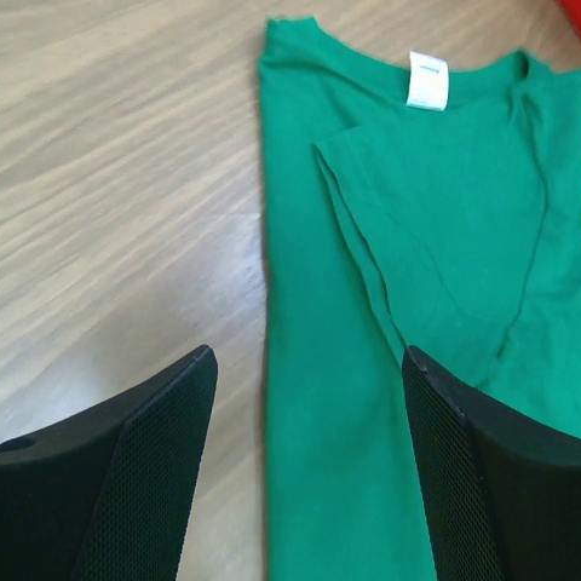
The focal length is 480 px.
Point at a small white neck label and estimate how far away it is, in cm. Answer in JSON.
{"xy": [429, 73], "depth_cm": 30.3}
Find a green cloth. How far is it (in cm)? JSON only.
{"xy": [429, 230], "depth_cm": 29.3}
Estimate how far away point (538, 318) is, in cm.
32.0
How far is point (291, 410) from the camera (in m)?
0.25
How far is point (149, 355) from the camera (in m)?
0.24
